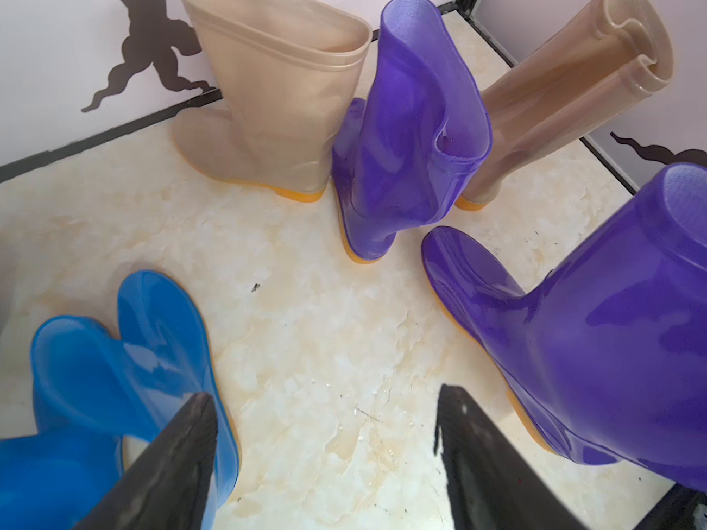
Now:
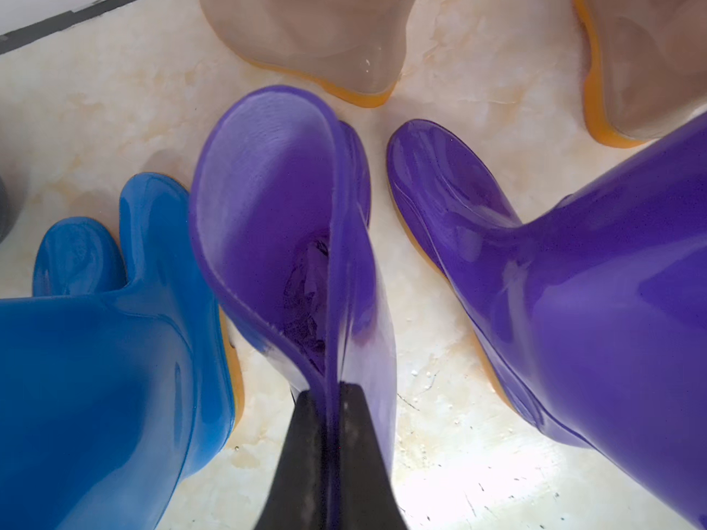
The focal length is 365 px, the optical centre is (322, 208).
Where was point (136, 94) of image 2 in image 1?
[117, 211]
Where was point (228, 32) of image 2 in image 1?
[197, 159]
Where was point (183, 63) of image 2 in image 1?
[158, 183]
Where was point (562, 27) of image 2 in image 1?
hidden
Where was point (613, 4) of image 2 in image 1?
hidden
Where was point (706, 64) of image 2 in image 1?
[498, 157]
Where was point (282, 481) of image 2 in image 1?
on the gripper
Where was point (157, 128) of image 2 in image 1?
[140, 236]
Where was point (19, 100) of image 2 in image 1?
[0, 227]
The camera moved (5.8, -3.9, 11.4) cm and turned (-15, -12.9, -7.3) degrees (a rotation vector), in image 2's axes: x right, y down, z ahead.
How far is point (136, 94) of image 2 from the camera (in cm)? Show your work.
Same point in image 1: (117, 211)
Lens distortion: small, but non-square pixels can throw off triangulation
Estimated depth ~ 41.0 cm
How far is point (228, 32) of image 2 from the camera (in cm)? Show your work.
Same point in image 1: (197, 159)
Lens distortion: small, but non-square pixels can throw off triangulation
Estimated depth ~ 38.4 cm
